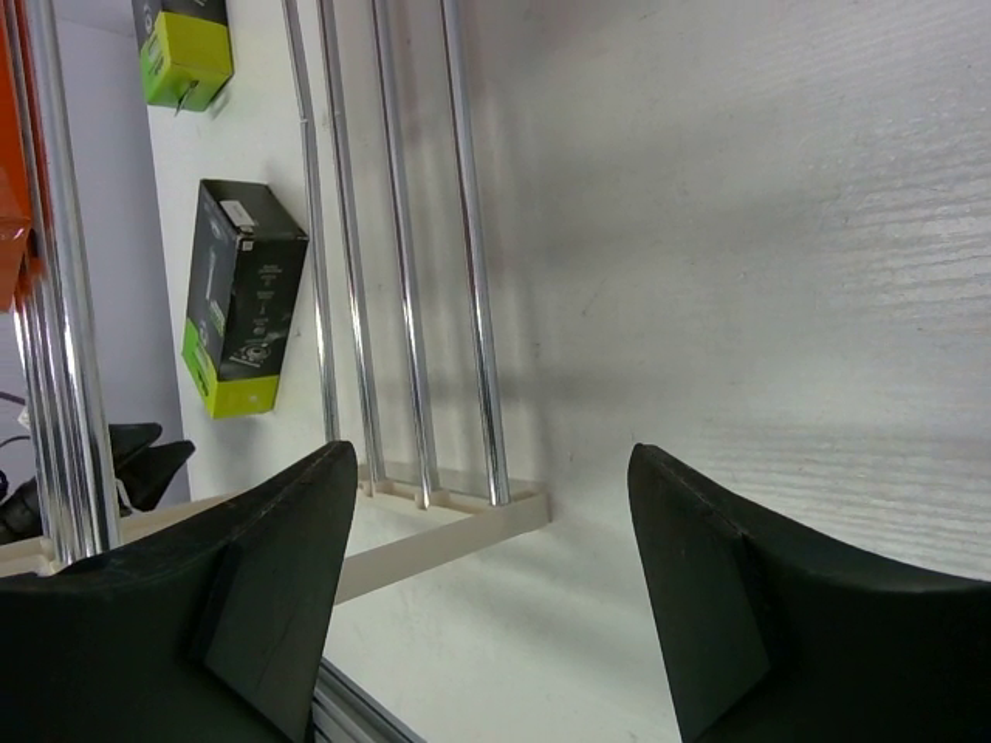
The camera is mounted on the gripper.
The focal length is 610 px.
the black-and-lime box @ (250, 246) actual length (cm) ... 20.0
